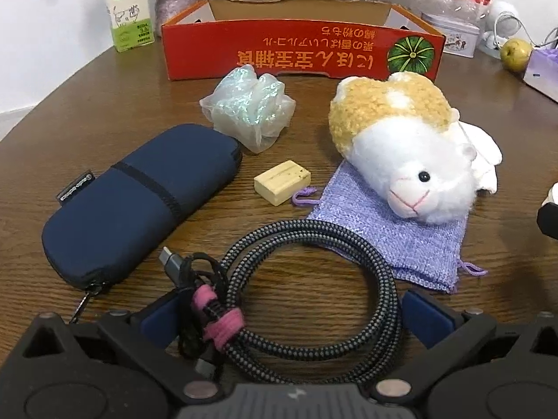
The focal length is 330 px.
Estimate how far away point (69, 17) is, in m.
0.545
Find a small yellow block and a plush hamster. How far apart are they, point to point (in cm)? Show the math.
Small yellow block: pixel (278, 183), depth ≈ 20.2 cm
Plush hamster: pixel (389, 129), depth ≈ 18.1 cm
Difference across the image ≈ 7.1 cm
Depth difference = 20.2 - 18.1 = 2.1 cm
Straight-line distance = √(difference across the image² + depth difference²) = √(7.1² + 2.1²) = 7.4 cm
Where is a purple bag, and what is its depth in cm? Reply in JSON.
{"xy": [551, 73], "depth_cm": 39.7}
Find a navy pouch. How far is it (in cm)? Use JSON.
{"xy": [104, 231], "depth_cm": 15.2}
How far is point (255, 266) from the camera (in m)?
0.157
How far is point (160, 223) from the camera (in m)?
0.167
